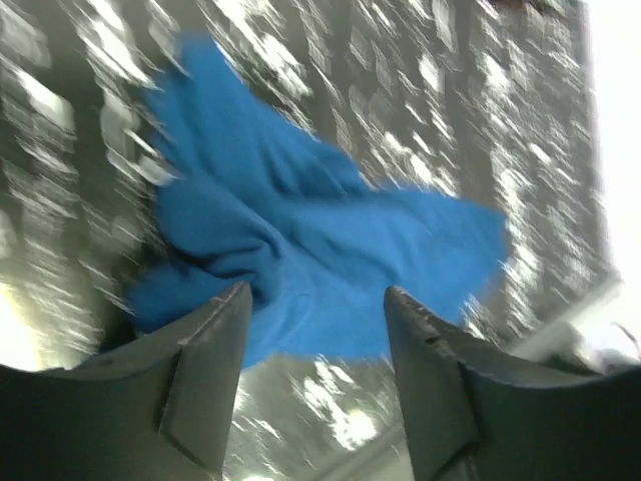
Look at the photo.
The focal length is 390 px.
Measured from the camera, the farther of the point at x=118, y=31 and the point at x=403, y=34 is the point at x=403, y=34.
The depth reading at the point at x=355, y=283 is 0.339 meters.
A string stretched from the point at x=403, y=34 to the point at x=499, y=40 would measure 0.173 meters.
